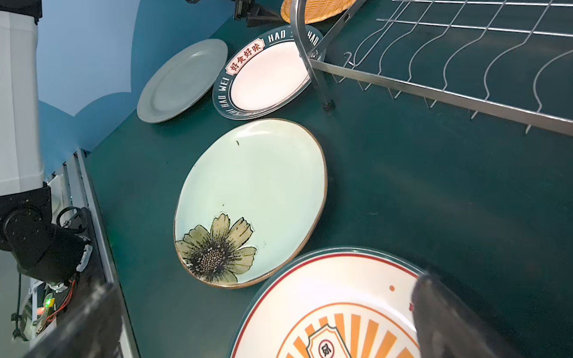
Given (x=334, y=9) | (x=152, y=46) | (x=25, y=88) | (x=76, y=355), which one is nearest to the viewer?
(x=76, y=355)

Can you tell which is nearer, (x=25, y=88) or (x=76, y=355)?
(x=76, y=355)

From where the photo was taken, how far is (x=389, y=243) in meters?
0.283

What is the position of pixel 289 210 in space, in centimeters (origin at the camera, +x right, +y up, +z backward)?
(0.2, -2.9, -33.2)

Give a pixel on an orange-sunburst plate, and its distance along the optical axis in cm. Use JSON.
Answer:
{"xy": [337, 341], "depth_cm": 25.6}

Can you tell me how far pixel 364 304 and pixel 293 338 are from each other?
6.4 centimetres

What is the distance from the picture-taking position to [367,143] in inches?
13.44

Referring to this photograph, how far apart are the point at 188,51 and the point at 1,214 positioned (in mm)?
467

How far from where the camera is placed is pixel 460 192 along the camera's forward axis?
0.280 m

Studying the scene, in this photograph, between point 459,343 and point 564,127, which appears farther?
point 564,127

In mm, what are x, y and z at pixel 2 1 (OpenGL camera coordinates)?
(-296, 171, -259)

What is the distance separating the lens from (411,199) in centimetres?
29.3

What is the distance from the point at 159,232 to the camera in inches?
16.11

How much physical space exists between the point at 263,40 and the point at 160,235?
0.353 meters

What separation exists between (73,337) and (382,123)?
331mm

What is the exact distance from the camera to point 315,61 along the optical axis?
32.5cm

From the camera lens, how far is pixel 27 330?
40.4 cm

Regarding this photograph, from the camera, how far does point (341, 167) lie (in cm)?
34.0
